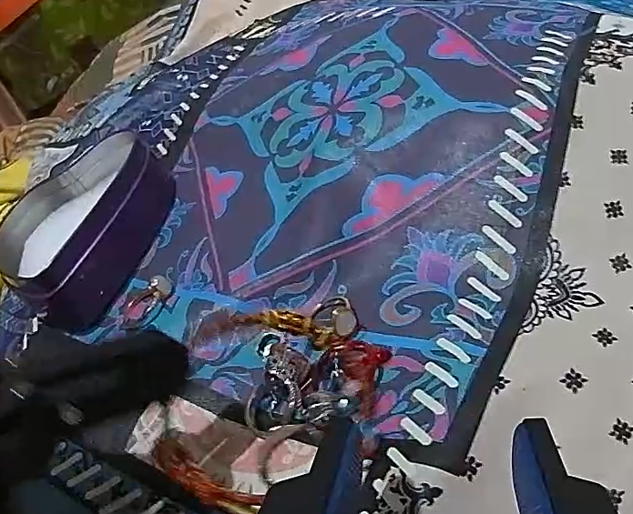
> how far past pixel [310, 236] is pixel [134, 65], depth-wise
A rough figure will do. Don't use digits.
Eighty-four centimetres
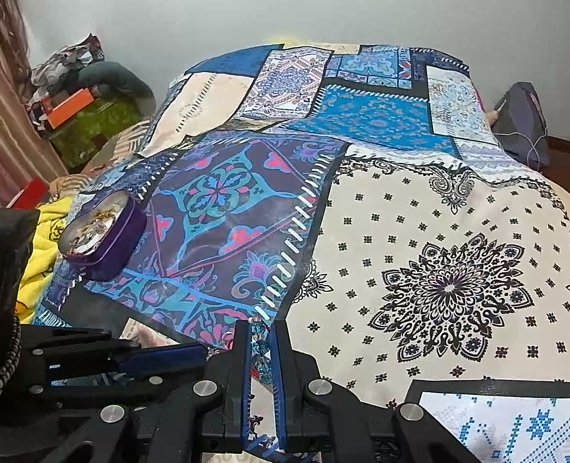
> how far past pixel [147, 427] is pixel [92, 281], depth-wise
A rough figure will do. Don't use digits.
Eighteen centimetres
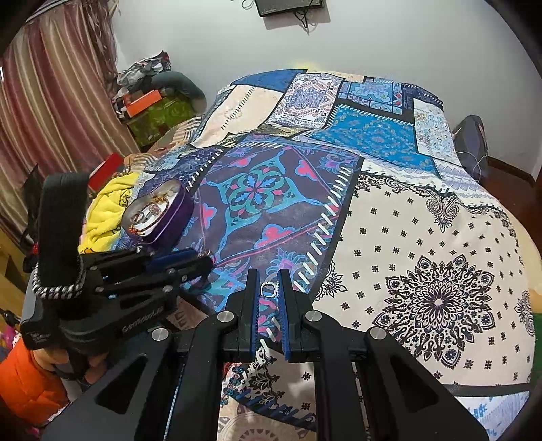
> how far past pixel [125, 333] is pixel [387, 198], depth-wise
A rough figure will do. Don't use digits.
Ten centimetres
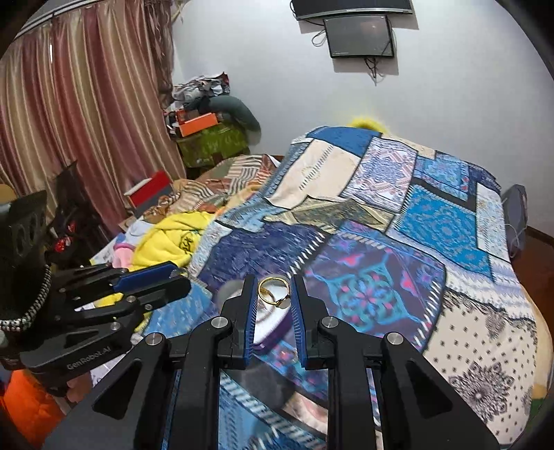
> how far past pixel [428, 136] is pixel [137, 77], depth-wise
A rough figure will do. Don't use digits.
Twenty-five centimetres
